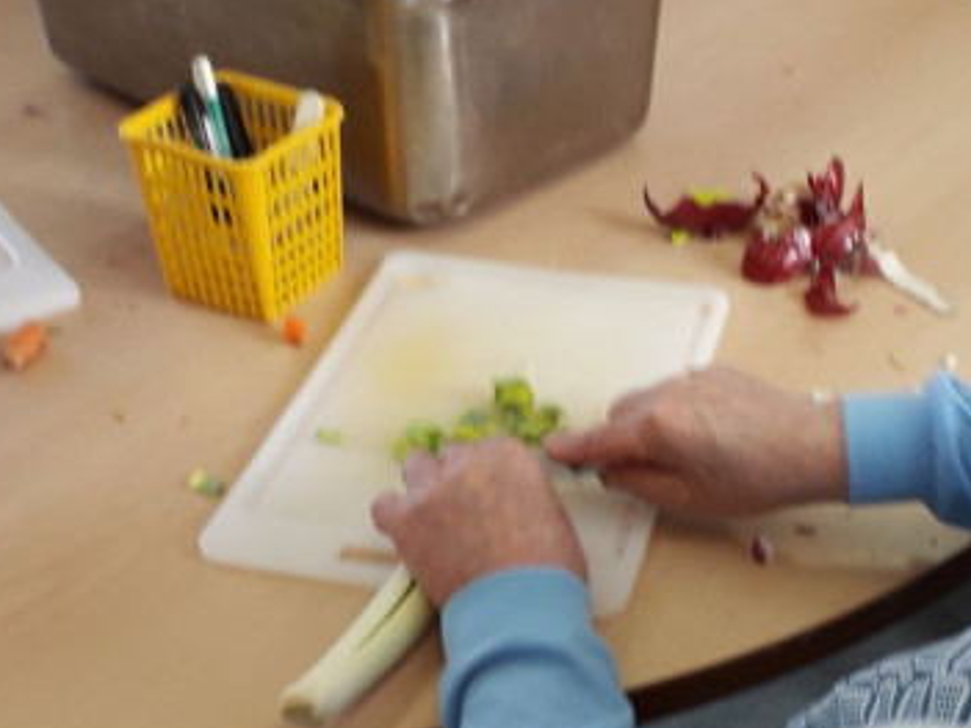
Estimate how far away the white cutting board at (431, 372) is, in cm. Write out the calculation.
Edge pixels: (221, 497), (647, 551)
Physical size: about 25.8 cm
Apparent size = sqrt((647 - 221)^2 + (551 - 497)^2) = 429 px
Focal length: about 1550 px
Distance = focal length * physical size / apparent size = 1550 * 25.8 / 429 = 93.2 cm
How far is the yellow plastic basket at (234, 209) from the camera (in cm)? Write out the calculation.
Edge pixels: (234, 70), (234, 317)
Physical size: about 15.1 cm
Apparent size = 317 - 70 = 247 px
Distance = focal length * physical size / apparent size = 1550 * 15.1 / 247 = 94.8 cm
